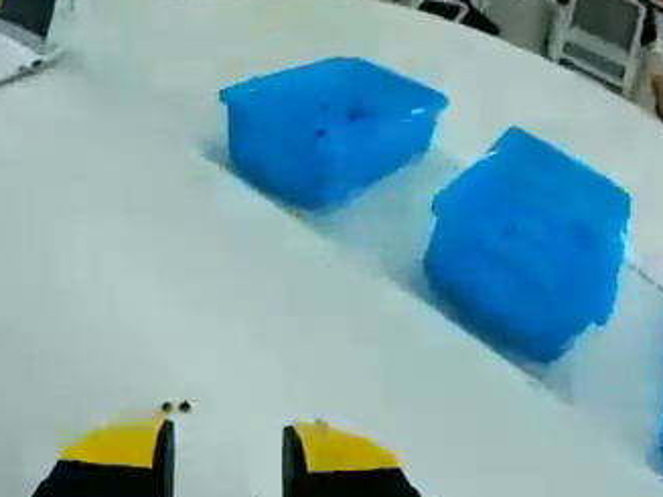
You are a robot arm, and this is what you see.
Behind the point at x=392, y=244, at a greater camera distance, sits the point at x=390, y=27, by 446 millimetres.
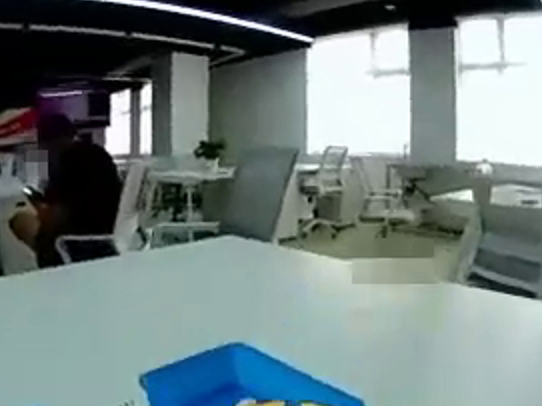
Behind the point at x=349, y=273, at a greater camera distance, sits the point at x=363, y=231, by 3732 millimetres.
